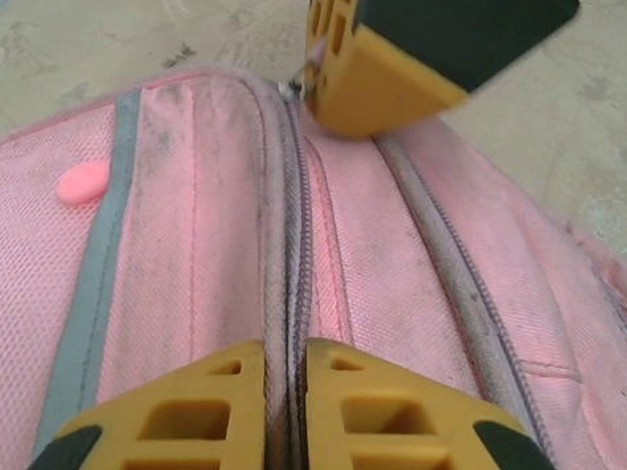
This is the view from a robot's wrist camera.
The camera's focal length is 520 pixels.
Q: Is the grey trim strip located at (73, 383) lost if only the right half of the frame is kept? Format: JSON
A: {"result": "yes"}
Q: Suppose a hand presses on the camera-view right side of the grey trim strip and shoves it sideways; will the grey trim strip go toward the gripper or away from the gripper? Format: JSON
A: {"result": "away from the gripper"}
